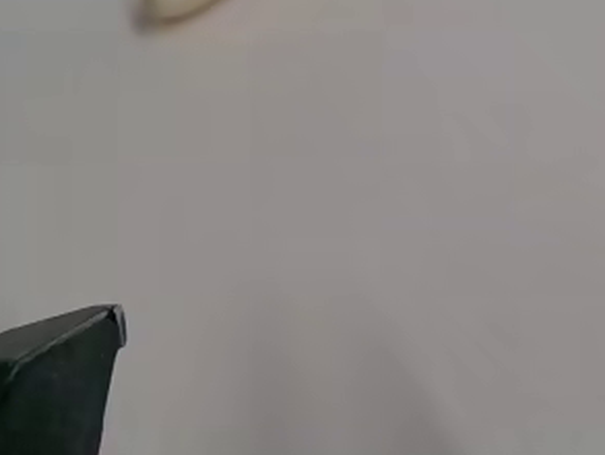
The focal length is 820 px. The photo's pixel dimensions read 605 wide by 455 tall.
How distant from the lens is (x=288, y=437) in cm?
14.0

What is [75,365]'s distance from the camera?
0.290ft

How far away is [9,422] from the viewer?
71 millimetres

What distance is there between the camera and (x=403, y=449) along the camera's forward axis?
141 millimetres

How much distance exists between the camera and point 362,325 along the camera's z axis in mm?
157

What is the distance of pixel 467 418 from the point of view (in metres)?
0.146

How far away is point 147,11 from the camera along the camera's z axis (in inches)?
8.48

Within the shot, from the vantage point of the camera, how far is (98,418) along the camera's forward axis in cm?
9.6
